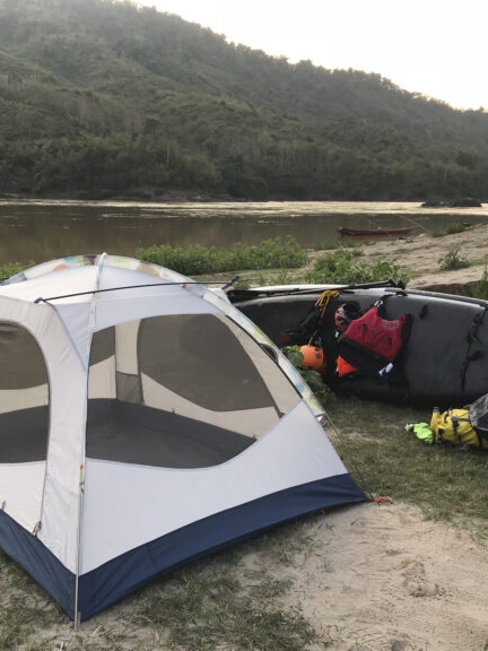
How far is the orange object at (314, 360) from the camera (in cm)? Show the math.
Edge pixels: (313, 345), (313, 370)
Physical size ≈ 25.1 cm
Apparent size = 370 - 345 = 25 px
Focal length ≈ 610 px
Distance from the camera = focal length * physical size / apparent size = 610 * 25.1 / 25 = 612.4 cm
